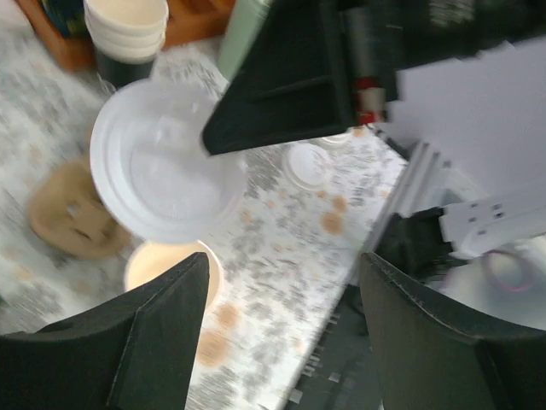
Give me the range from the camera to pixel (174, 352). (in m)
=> 0.105
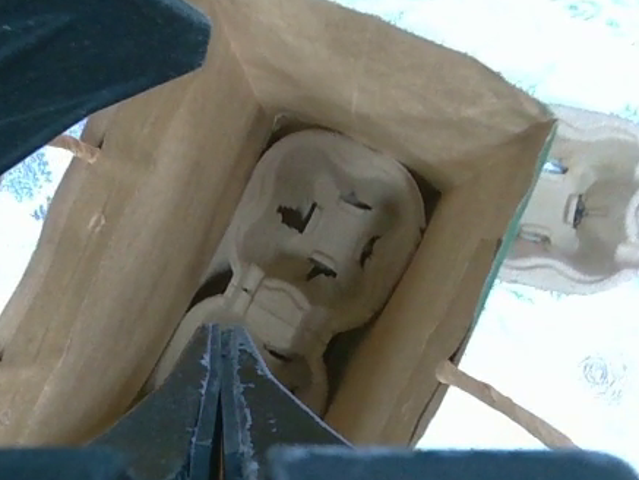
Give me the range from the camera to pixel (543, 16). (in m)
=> 0.444
